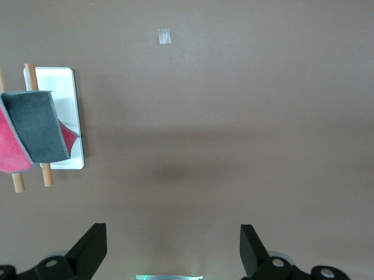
- What's the move from fingertips to the cloth seen at (35, 125), per gripper axis?
- Left: 10.4 inches, then up: 2.8 inches, then forward: 9.6 inches
